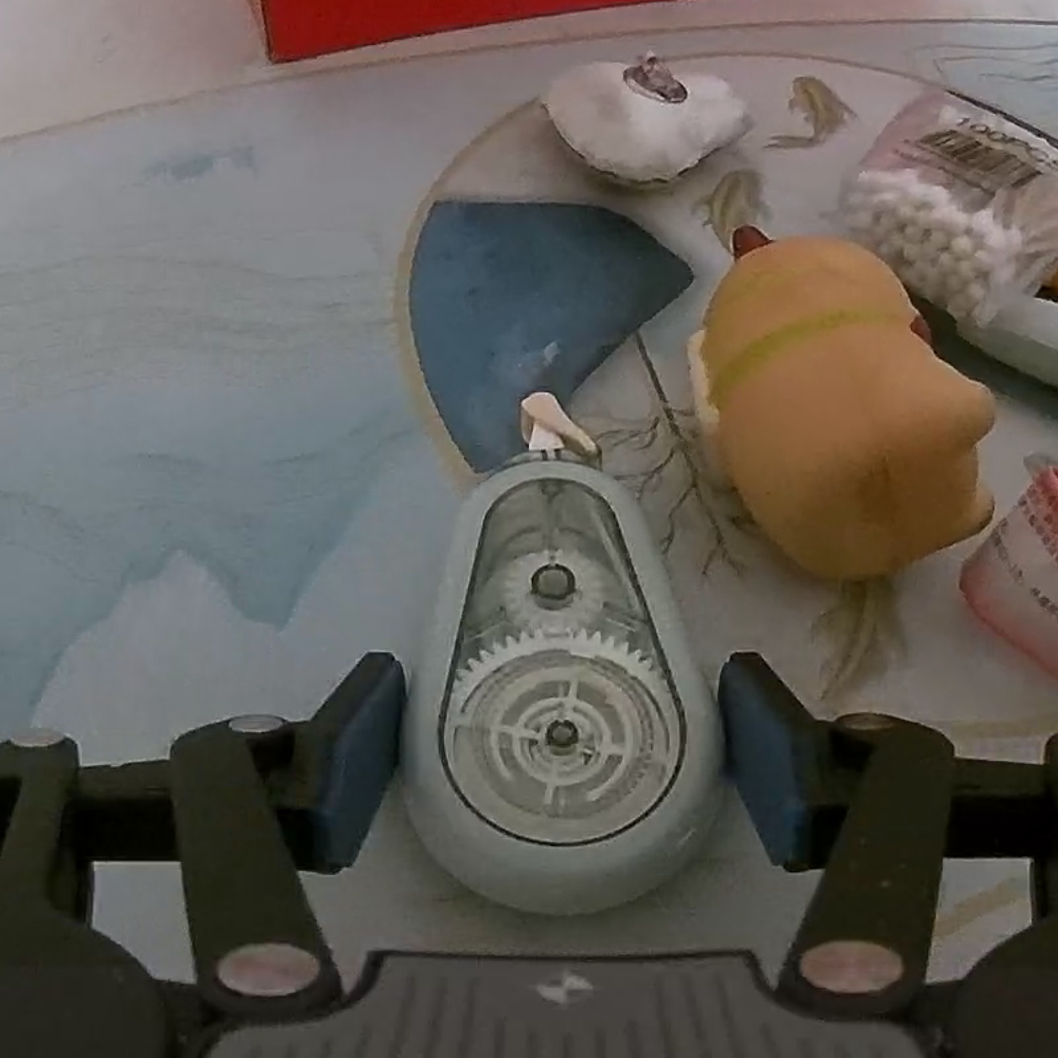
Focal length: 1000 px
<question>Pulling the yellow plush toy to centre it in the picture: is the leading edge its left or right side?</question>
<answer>left</answer>
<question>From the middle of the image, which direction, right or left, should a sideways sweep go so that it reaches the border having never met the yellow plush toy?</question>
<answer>left</answer>
